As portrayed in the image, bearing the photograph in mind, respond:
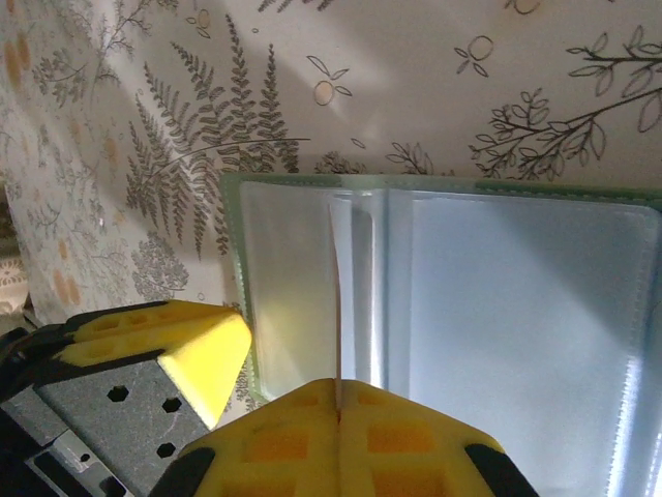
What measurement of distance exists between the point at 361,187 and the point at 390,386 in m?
0.06

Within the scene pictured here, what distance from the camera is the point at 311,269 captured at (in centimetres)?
13.8

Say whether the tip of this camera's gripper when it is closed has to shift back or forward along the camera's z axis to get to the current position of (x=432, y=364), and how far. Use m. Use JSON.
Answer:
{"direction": "forward", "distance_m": 0.021}

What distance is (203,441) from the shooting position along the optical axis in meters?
0.07

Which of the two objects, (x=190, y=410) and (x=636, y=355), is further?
(x=190, y=410)

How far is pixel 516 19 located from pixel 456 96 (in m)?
0.02

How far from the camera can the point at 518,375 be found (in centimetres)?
9.9

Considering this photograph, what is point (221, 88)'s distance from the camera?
0.545 ft

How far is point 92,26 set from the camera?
23.1 centimetres

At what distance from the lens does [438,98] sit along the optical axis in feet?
0.35

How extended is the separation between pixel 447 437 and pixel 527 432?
0.05m

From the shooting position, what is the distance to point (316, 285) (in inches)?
5.45

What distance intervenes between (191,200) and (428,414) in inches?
6.45

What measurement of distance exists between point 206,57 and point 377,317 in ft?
0.42

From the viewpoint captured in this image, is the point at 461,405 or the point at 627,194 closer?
the point at 627,194

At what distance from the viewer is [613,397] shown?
0.282 feet

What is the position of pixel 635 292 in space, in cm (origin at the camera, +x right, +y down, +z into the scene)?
(6.0, 0.9, 7.9)

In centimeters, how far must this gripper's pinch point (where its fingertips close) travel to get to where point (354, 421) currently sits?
2.3

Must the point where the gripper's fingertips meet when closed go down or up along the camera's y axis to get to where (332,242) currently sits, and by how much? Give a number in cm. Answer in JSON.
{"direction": "up", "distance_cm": 3.7}

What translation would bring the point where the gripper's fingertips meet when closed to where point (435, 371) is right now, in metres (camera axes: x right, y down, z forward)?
(0.028, -0.001, 0.021)

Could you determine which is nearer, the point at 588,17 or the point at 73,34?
the point at 588,17

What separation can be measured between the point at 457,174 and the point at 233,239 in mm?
110

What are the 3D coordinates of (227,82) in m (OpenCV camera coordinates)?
(-0.043, -0.067, 0.163)

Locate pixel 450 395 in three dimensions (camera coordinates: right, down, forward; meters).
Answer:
(0.033, 0.041, 0.113)

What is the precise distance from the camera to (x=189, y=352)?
0.453 ft

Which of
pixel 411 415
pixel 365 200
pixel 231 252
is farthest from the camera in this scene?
pixel 231 252

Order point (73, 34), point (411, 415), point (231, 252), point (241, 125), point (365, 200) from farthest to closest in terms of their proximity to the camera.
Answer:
point (73, 34)
point (231, 252)
point (241, 125)
point (365, 200)
point (411, 415)
